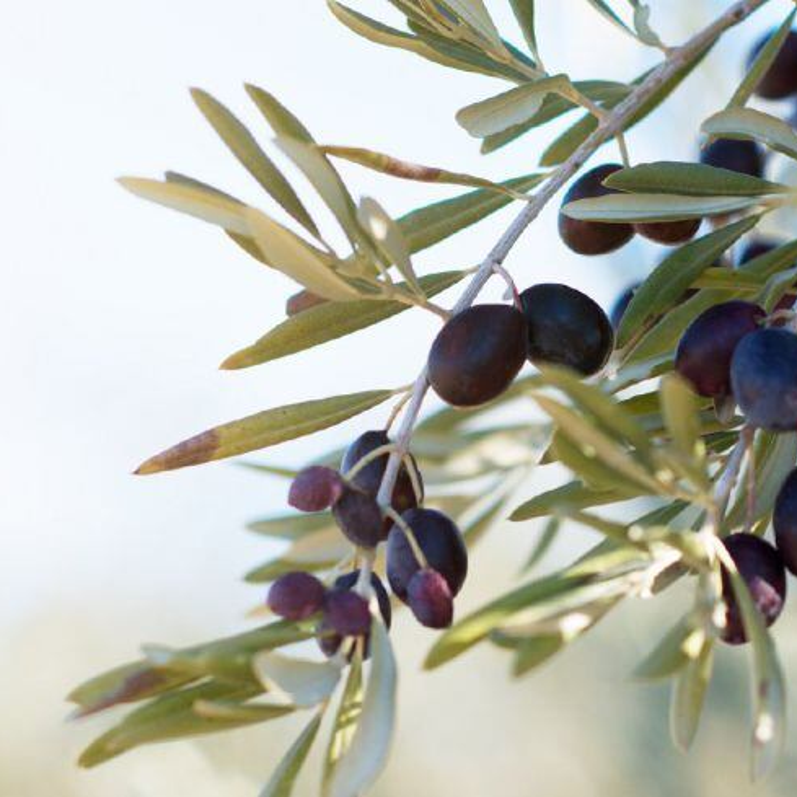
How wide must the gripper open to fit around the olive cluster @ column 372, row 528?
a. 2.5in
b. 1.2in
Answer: b
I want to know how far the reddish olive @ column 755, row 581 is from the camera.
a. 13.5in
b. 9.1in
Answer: a
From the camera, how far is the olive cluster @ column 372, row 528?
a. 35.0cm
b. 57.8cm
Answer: a
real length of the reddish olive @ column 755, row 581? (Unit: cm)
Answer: 1.7cm
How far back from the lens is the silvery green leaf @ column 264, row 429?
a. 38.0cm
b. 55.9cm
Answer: a
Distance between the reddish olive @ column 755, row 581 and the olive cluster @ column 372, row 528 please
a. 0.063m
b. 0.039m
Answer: a
